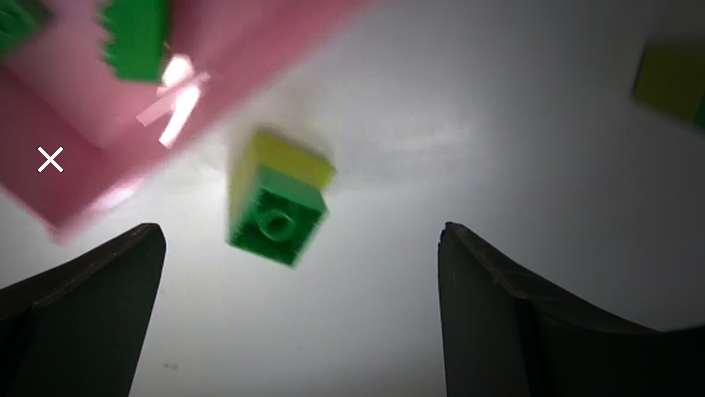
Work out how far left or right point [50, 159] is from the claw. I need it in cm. My estimate is 9.8 centimeters left.
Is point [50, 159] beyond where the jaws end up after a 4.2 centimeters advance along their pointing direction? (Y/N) Y.
